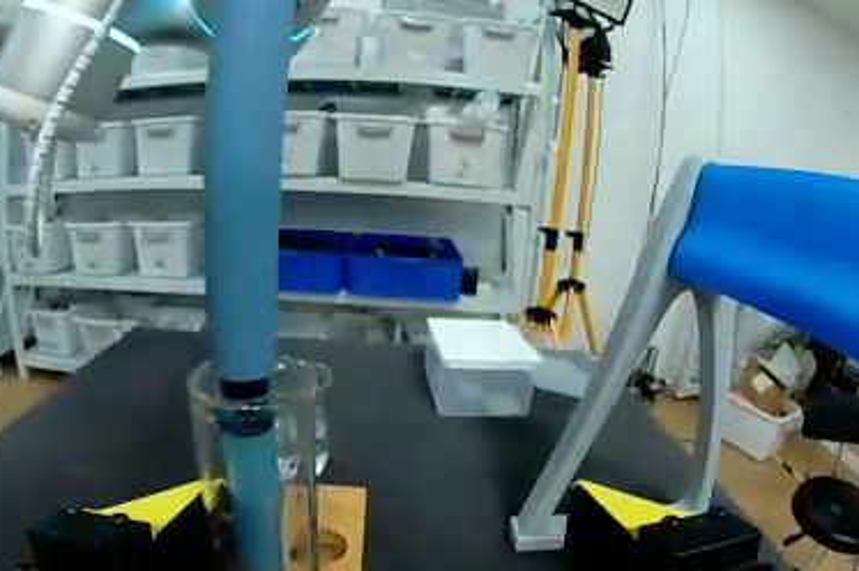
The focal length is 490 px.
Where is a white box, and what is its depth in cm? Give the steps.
Pixel: (376, 146)
Edge pixels: (340, 146), (411, 151)
Size in pixels = √((411 - 340)² + (151 - 146)²) = 71 px
True size ≈ 24.5 cm
Distance from the camera = focal length × true size / size in pixels = 490 × 24.5 / 71 = 169.1 cm
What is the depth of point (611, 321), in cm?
242.8
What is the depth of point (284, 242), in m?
2.143
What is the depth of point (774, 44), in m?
1.985
